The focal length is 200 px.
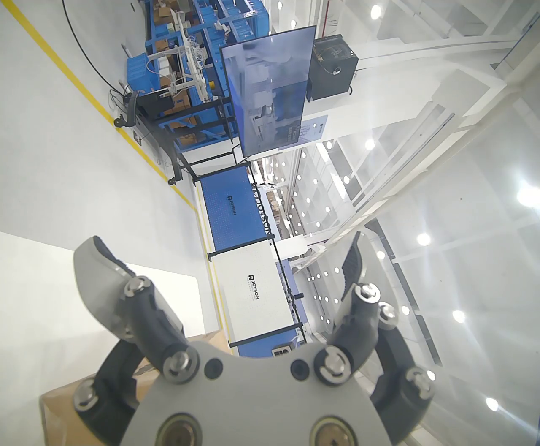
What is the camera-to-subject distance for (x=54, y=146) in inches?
40.23

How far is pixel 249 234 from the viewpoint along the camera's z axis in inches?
132.85

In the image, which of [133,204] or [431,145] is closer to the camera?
[133,204]

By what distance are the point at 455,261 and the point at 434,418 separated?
3.678 m

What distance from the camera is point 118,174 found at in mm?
1555

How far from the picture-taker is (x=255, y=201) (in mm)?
3575

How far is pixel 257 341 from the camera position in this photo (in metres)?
2.917

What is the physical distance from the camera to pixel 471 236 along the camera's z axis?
346.0 centimetres

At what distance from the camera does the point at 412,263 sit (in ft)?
15.166

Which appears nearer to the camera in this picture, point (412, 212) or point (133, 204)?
point (133, 204)

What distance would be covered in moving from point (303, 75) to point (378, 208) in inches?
176.64

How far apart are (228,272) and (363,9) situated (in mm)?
5605

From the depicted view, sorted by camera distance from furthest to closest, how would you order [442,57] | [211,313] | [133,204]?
[442,57] → [211,313] → [133,204]

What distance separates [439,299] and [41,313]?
5781 millimetres

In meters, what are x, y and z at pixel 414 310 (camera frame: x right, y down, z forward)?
(3.757, 2.008, 4.654)

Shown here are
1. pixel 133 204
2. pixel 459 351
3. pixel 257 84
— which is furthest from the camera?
pixel 459 351

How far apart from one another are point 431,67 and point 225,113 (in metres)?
3.697

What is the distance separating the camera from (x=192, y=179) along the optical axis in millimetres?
3743

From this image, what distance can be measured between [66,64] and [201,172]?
8.406ft

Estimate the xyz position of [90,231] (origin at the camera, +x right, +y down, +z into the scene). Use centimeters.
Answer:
(-96.7, 2.8, 112.3)

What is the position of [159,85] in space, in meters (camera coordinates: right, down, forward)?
(-1.270, -1.810, 2.502)

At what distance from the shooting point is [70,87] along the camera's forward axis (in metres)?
1.245

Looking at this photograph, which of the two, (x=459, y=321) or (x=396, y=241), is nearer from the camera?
(x=459, y=321)
